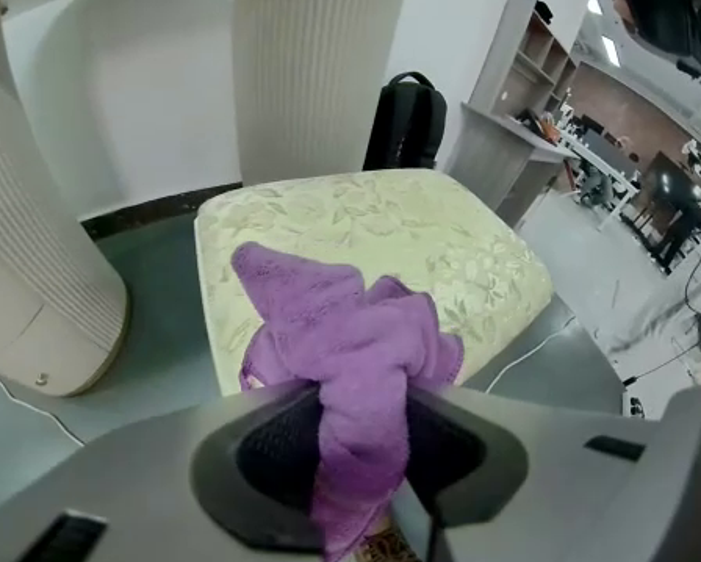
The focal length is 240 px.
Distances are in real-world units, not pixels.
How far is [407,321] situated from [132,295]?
2.466 ft

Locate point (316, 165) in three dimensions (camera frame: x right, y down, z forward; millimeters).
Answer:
(-66, -227, 427)

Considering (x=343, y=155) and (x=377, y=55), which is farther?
(x=343, y=155)

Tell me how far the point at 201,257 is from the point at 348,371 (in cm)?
15.0

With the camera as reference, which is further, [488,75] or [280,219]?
[488,75]

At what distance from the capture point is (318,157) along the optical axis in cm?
41.5

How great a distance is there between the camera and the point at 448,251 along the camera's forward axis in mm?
199

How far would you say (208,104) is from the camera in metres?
0.494

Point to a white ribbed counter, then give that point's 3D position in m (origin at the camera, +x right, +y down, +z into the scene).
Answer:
[321,55], at (-0.043, -0.327, 0.257)

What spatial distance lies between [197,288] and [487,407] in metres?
0.691

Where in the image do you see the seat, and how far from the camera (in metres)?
(382,234), 0.196 metres

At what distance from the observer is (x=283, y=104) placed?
1.059ft

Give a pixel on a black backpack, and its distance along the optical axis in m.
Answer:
[401, 124], 0.598 m

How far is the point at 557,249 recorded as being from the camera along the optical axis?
160.1 cm

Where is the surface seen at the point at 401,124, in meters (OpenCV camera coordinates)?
(0.150, -0.458, 0.598)

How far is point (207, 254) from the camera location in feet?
0.547

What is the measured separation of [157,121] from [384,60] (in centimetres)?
60.7

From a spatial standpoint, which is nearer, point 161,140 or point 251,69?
point 251,69

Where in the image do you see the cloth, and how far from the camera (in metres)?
[343, 337], 0.101 metres

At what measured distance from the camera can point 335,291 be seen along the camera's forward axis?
109mm

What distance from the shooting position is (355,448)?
0.295 ft
